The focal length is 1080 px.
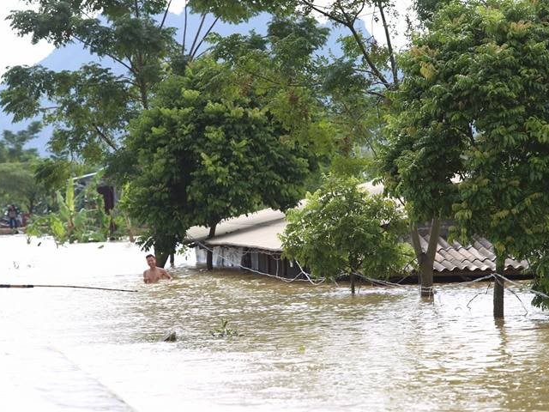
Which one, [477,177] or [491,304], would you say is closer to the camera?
[477,177]

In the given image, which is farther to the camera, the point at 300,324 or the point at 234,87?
the point at 234,87

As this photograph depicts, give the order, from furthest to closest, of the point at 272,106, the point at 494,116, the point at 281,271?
the point at 281,271
the point at 272,106
the point at 494,116

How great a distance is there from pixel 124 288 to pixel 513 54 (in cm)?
1298

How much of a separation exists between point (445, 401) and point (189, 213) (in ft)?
60.8

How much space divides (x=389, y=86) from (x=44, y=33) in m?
16.5

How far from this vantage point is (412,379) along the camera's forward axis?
10306 millimetres

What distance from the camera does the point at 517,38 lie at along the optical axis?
1342 centimetres

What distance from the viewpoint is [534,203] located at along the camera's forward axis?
522 inches

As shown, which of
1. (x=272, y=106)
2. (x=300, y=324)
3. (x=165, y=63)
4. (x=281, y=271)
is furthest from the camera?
(x=165, y=63)

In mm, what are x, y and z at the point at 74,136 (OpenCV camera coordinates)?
(-6403, -2207, 34651)

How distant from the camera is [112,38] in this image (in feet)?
106

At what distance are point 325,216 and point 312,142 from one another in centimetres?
207

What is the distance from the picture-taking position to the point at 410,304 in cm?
1791

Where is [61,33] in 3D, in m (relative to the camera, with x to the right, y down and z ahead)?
(-6.39, -5.16, 32.49)

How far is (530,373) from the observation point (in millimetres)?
10557

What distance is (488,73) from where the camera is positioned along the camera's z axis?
43.5 feet

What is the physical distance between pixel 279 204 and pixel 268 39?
4.69 meters

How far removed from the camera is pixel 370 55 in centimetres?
1964

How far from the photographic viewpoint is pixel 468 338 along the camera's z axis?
1340cm

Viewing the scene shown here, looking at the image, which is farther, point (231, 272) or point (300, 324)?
point (231, 272)

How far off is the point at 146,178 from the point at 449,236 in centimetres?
1389

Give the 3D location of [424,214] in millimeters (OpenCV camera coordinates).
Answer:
(1967, 107, 14252)
